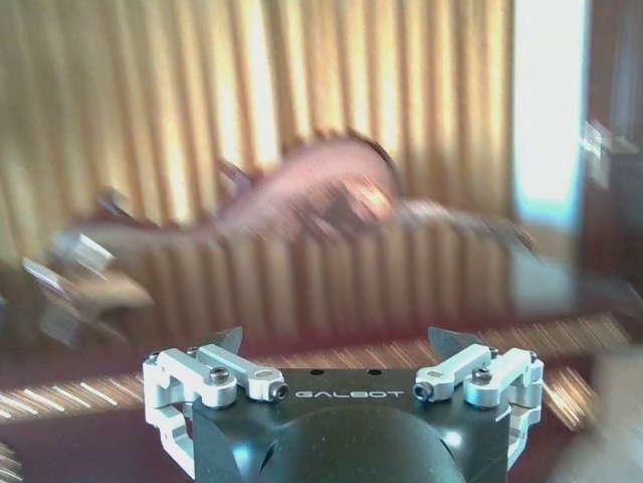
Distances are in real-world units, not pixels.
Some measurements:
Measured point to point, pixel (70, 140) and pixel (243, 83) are 3.5 ft apart.
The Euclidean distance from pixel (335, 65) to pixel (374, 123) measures 1.4 ft.
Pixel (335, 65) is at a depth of 7.7 ft.
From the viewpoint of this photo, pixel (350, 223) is 5.4 ft away.
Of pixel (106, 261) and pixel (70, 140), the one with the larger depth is pixel (70, 140).
